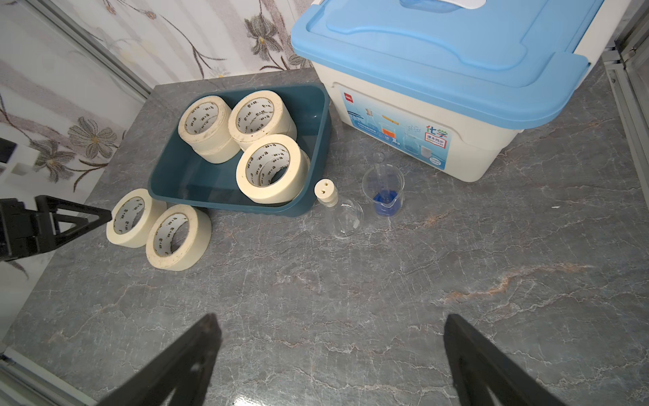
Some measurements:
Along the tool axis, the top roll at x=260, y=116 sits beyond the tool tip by 42 cm.
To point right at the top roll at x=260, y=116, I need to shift 14 cm left and 2 cm up.
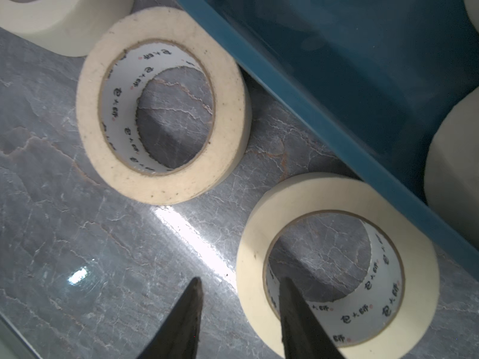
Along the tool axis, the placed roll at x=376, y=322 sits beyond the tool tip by 1 cm.
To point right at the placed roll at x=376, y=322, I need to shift 8 cm right and 4 cm down.
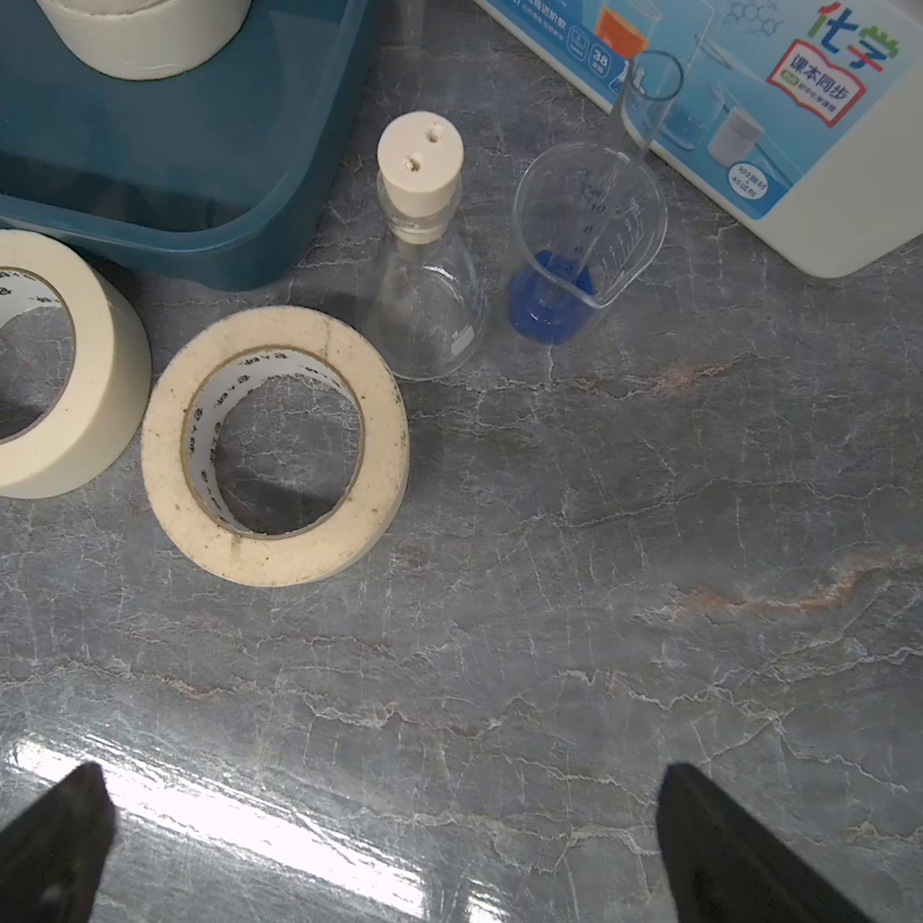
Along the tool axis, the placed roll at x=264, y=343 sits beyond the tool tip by 19 cm.
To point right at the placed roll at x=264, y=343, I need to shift 5 cm left and 3 cm up.
